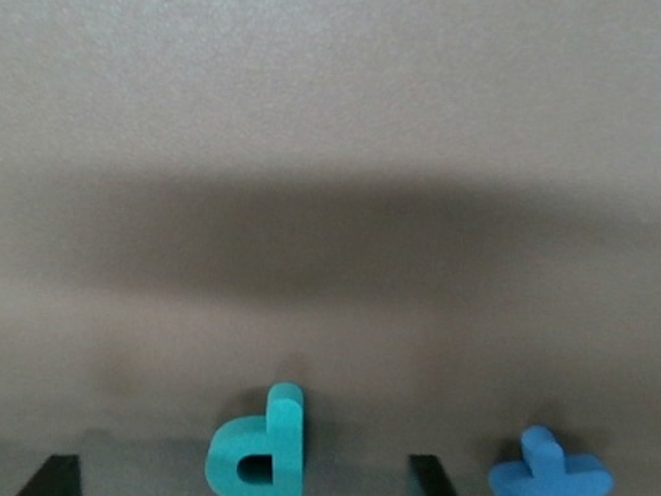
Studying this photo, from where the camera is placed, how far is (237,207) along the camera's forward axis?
0.148 meters

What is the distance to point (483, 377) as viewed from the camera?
164 millimetres

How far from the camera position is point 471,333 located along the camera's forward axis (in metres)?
0.161

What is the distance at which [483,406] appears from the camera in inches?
6.56

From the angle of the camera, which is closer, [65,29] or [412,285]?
[65,29]

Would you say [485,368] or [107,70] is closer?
[107,70]

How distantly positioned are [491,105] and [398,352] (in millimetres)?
65

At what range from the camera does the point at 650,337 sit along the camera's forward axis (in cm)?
16.4

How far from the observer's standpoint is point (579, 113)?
14.8cm

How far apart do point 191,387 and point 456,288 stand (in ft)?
0.240

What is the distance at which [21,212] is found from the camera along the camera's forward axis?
14.5 cm

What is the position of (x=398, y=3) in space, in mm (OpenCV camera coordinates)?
(15, -55, 139)

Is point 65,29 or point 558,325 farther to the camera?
point 558,325

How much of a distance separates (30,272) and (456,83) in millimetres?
113

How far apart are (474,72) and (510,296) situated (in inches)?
2.21

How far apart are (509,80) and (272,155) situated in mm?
57

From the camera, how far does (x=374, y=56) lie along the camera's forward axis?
141 mm

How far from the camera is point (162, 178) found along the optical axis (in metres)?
0.145

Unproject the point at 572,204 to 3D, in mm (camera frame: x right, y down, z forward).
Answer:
(59, -11, 154)

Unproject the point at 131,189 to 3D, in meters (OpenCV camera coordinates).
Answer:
(-0.048, -0.014, 0.145)

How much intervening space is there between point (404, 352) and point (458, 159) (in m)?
0.051
